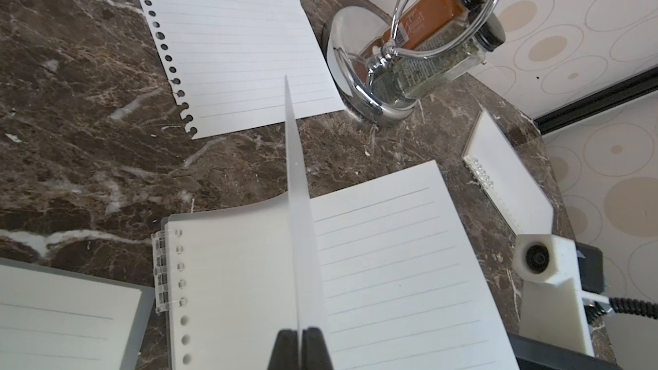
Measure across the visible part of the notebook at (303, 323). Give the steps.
True size ≈ 19.3 cm
Endpoints: (169, 337), (495, 305)
Size in the image = √((495 − 169)² + (337 − 305)²) = 328 px
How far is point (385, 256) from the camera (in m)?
0.24
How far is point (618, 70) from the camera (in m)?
0.63
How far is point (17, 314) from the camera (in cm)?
15.2
